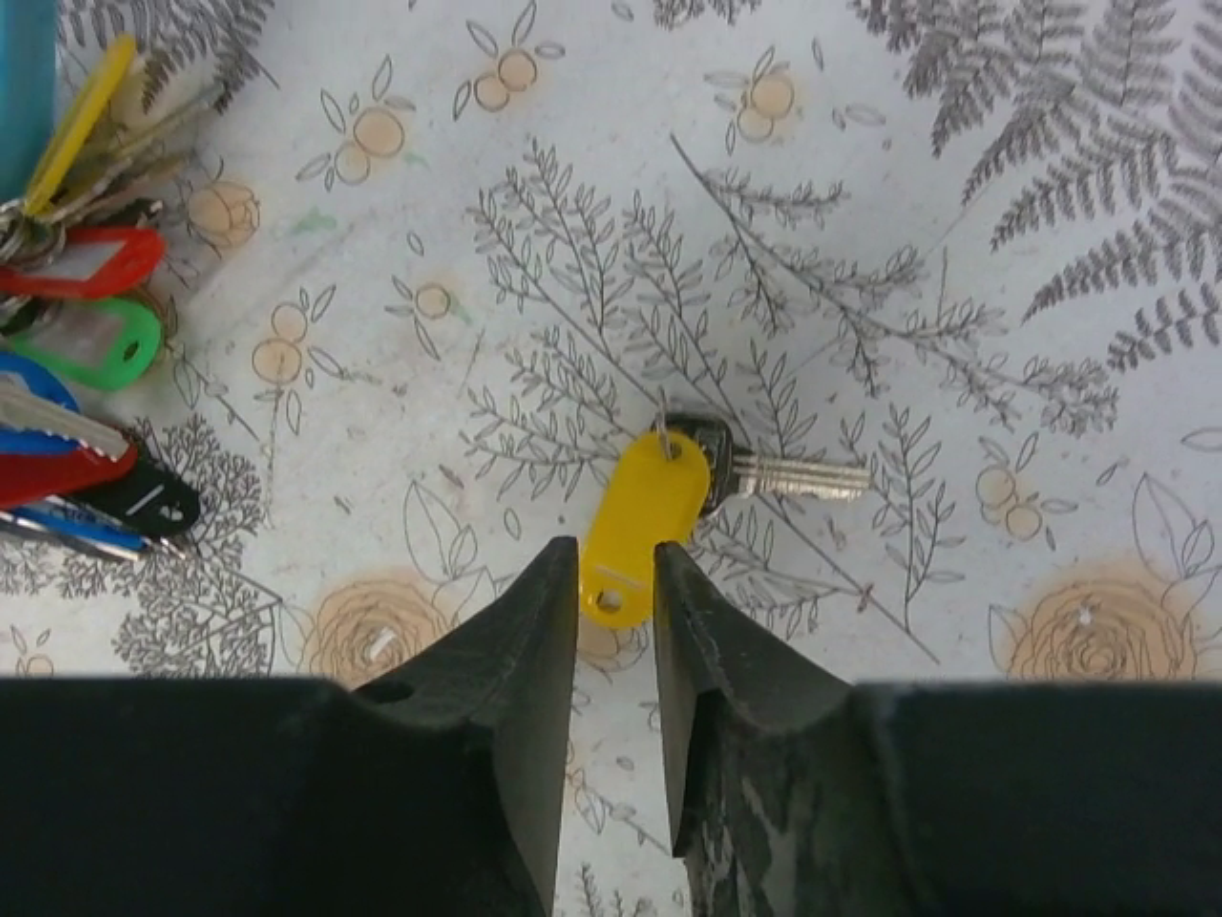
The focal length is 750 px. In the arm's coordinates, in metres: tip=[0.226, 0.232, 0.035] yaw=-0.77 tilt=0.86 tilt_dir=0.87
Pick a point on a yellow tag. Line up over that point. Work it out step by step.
Yellow tag: pixel (655, 495)
Going straight down, the gripper lands at: (622, 547)
Gap right in the picture: about 0.007 m
Gap up in the picture: about 0.011 m
Picture right, in the arm's axes = (cos(yaw), sin(yaw)) = (cos(-0.77), sin(-0.77)) = (0.718, -0.696)
Picture up, in the arm's axes = (-sin(yaw), cos(yaw)) = (0.696, 0.718)
Move = gap right * picture right + gap up * picture up = 0.007 * (0.718, -0.696) + 0.011 * (0.696, 0.718) = (0.013, 0.003) m
Goal = tip + move = (0.226, 0.232) + (0.013, 0.003) = (0.239, 0.235) m
Length of the move = sqrt(0.013^2 + 0.003^2) = 0.013 m
Lined up before the move (within 0.02 m)? 0.013 < 0.02, so yes
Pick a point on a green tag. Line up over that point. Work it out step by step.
Green tag: pixel (100, 342)
Going straight down, the gripper lands at: (622, 547)
Gap right in the picture: about -0.124 m
Gap up in the picture: about 0.047 m
Picture right, in the arm's axes = (cos(yaw), sin(yaw)) = (cos(-0.77), sin(-0.77)) = (0.718, -0.696)
Picture up, in the arm's axes = (-sin(yaw), cos(yaw)) = (0.696, 0.718)
Move = gap right * picture right + gap up * picture up = -0.124 * (0.718, -0.696) + 0.047 * (0.696, 0.718) = (-0.056, 0.120) m
Goal = tip + move = (0.226, 0.232) + (-0.056, 0.120) = (0.170, 0.352) m
Length of the move = sqrt((-0.056)^2 + 0.120^2) = 0.132 m
Lined up before the move (within 0.02 m)? 0.132 >= 0.02, so no
